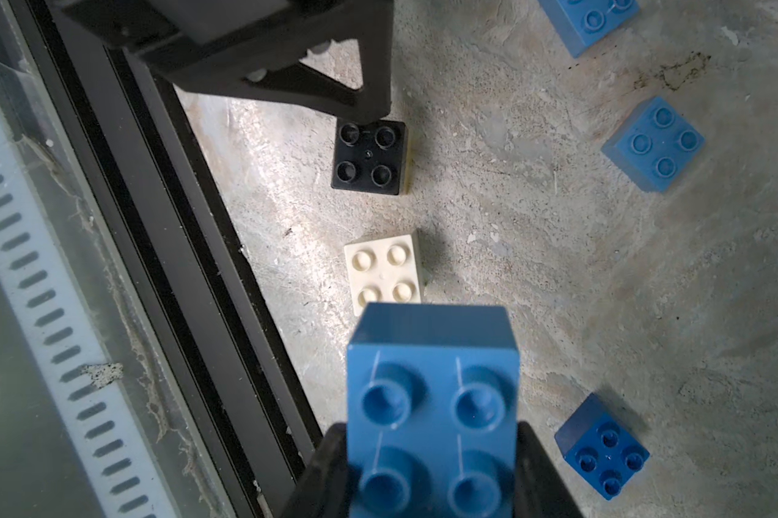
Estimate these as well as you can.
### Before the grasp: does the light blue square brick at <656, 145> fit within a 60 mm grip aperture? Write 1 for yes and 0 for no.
1

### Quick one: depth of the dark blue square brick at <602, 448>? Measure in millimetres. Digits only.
210

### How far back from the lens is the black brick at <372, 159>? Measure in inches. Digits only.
7.9

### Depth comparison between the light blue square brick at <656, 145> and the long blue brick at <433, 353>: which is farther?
light blue square brick

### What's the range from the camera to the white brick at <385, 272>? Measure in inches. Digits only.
7.5

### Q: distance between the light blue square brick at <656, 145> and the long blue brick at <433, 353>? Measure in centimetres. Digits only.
17.2

